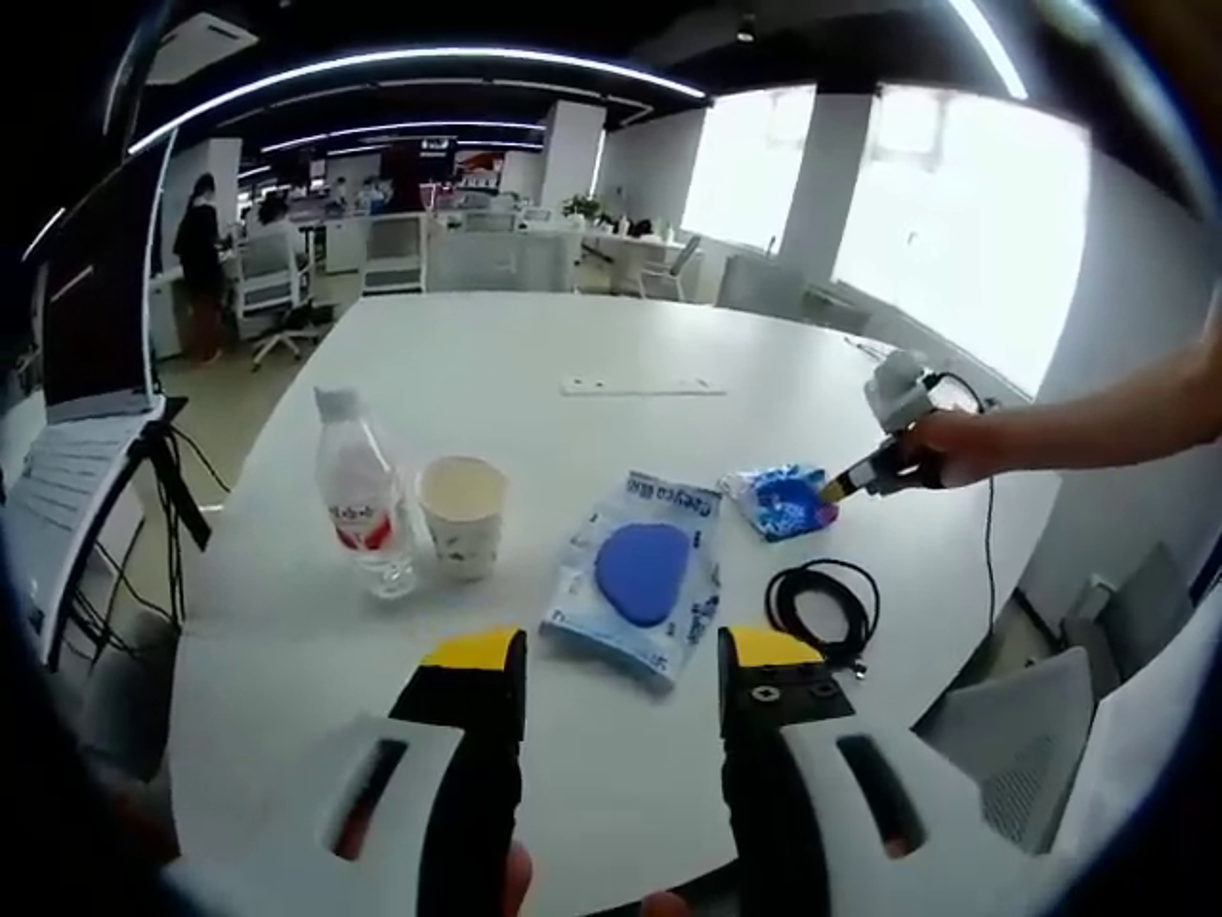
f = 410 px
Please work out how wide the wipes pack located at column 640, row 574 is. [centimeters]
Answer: 13.7 cm
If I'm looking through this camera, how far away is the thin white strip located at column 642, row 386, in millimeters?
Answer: 655 mm
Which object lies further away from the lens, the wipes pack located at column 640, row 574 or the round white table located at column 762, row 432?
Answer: the round white table
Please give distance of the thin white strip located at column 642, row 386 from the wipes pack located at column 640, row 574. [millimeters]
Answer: 388 mm
